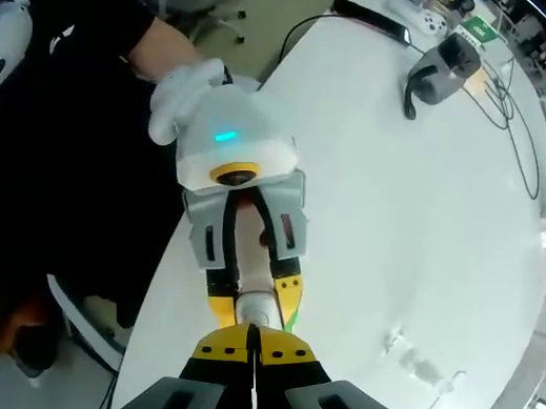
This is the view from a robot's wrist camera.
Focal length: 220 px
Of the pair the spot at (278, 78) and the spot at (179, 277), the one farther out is the spot at (278, 78).
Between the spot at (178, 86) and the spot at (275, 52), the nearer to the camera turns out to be the spot at (178, 86).
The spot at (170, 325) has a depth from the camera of 0.209 m.
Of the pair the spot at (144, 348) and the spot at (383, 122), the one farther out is the spot at (383, 122).
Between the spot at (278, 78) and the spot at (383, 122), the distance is 0.151 m.
